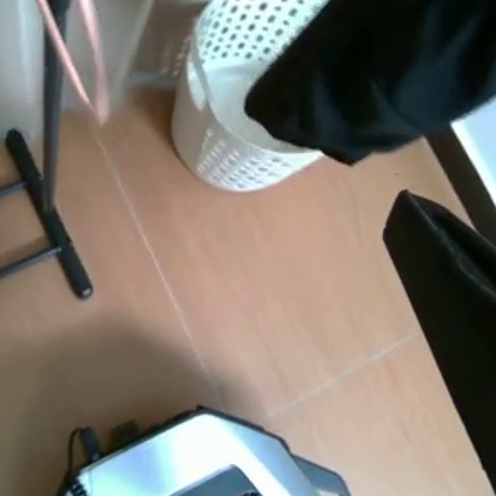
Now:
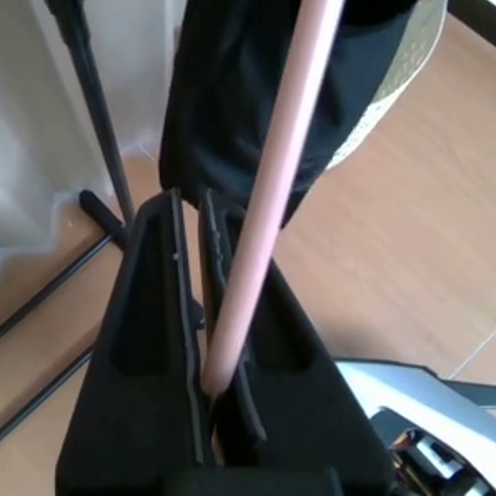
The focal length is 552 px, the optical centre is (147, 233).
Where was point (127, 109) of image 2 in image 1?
[82, 68]
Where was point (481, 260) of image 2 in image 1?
[344, 317]
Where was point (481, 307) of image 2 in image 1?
[329, 357]
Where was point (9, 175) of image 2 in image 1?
out of view
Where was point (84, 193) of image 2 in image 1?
[12, 132]
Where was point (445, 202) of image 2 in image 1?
[333, 257]
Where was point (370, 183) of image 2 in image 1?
[278, 218]
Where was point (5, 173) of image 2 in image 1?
out of view
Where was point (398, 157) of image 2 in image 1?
[310, 203]
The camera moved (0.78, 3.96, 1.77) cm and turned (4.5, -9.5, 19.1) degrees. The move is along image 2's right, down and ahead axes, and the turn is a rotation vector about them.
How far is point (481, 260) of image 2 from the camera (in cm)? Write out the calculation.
Same point in image 1: (344, 317)
Lens distortion: small
Without the rotation = (344, 317) rotated by (-4.5, 9.5, -19.1) degrees = (482, 278)
Parallax in y = 278 - 260 = 18 px
Pixels from centre = 278 - 233 = 45 px
Depth = (focal length × move down - pixels from centre × move ahead) / parallax = (552 × 3.96 - 45 × 1.77) / 18 = (2185.92 - 79.65) / 18 = 2106.27 / 18 = 117.0 cm
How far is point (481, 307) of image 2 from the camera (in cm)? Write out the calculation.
Same point in image 1: (329, 357)
Lens distortion: small
Without the rotation = (329, 357) rotated by (-4.5, 9.5, -19.1) degrees = (482, 325)
Parallax in y = 325 - 307 = 18 px
Pixels from centre = 325 - 233 = 92 px
Depth = (focal length × move down - pixels from centre × move ahead) / parallax = (552 × 3.96 - 92 × 1.77) / 18 = (2185.92 - 162.84) / 18 = 2023.08 / 18 = 112.4 cm
